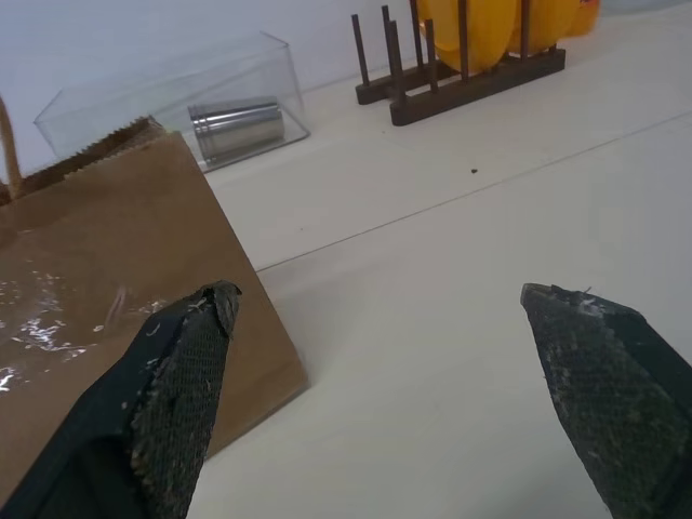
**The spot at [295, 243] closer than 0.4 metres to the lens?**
yes

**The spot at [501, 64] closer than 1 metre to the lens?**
yes

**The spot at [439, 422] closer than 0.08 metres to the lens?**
no

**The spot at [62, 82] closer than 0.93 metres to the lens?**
yes

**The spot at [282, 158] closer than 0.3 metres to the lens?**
no

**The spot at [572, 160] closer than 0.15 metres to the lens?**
no

